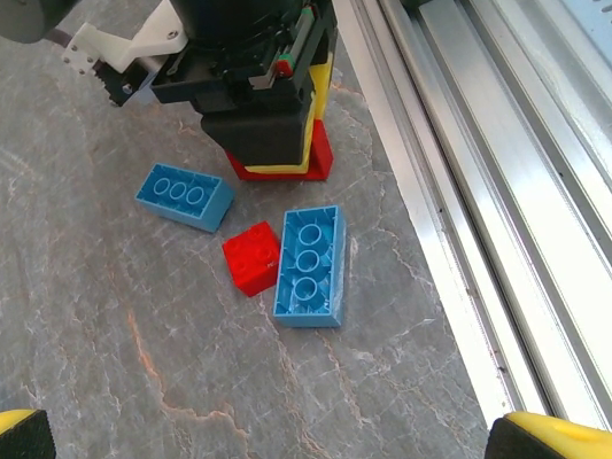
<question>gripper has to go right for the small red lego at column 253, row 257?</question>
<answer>no</answer>
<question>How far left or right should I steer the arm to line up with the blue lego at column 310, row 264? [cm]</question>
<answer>2.2 cm right</answer>
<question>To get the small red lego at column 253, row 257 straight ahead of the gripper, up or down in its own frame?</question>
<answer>down</answer>
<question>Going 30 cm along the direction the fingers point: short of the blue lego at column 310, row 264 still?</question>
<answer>no</answer>
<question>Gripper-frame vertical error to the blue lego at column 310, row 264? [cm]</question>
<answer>3.7 cm down</answer>
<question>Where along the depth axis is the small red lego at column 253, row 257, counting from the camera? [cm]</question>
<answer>around 26.2 cm</answer>
